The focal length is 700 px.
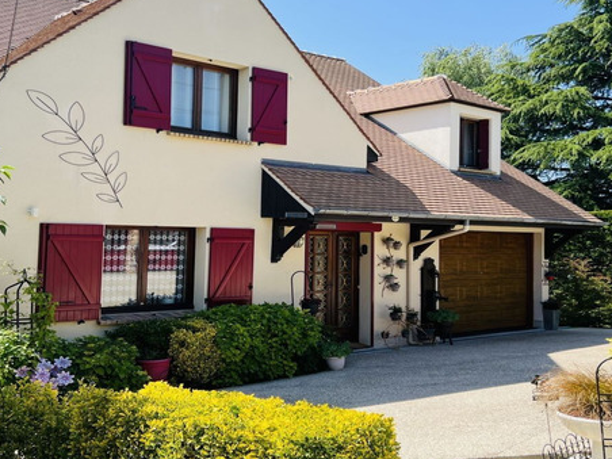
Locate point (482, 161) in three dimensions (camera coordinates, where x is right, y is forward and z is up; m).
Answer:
(4.08, 16.39, 1.58)

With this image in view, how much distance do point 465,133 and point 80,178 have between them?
9849 millimetres

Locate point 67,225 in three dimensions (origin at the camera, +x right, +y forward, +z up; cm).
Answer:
(-314, 899, 5)

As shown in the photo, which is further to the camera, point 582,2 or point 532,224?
point 582,2

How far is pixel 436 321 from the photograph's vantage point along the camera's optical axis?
13490 mm

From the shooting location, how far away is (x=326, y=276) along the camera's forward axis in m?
12.7

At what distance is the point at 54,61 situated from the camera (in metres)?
8.96

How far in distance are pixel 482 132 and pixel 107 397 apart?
13.0m

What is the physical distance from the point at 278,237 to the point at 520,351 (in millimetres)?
5144

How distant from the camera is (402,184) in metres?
13.2

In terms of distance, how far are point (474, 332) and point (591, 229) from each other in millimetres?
4497

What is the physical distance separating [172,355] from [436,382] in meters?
3.71

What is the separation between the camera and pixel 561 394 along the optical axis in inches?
243

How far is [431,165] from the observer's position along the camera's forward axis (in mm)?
15143

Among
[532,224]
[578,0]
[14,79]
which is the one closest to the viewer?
[14,79]

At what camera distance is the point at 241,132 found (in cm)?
1117

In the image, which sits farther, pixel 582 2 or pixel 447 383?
pixel 582 2

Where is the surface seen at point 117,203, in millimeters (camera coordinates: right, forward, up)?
(-2632, 9551, 358)

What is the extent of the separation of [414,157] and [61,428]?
11.4m

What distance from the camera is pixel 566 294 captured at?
1780 centimetres

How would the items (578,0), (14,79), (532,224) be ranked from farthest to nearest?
(578,0)
(532,224)
(14,79)

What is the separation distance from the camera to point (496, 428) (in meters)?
7.46

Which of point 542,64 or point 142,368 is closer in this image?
point 142,368
